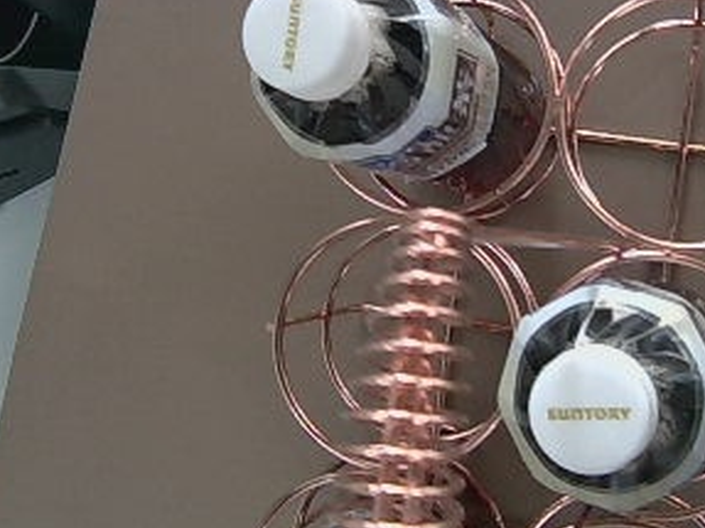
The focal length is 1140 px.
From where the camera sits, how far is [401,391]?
0.327 metres

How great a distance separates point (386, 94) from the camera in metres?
0.316

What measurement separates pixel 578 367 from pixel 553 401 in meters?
0.011

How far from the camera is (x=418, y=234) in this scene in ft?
1.099

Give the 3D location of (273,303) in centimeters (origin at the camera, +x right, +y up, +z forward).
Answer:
(-3.5, -1.7, 51.8)

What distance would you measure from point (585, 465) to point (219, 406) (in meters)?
0.273

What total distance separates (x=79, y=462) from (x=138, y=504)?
0.111 ft

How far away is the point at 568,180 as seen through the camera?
484 mm

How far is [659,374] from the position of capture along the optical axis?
29.3 centimetres

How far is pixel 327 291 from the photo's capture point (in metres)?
0.511

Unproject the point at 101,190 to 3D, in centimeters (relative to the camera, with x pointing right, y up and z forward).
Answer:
(-11.5, 3.4, 53.7)

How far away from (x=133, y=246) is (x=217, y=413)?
8.5 centimetres

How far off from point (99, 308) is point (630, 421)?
0.322 meters

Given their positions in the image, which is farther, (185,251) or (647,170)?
(185,251)

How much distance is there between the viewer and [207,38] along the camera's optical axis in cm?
52.3

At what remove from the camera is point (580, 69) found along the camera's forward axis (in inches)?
18.95

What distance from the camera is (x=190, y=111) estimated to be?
52.6cm

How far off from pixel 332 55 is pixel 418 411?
0.341 feet

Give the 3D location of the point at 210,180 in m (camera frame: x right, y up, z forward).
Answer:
(-0.064, 0.038, 0.524)
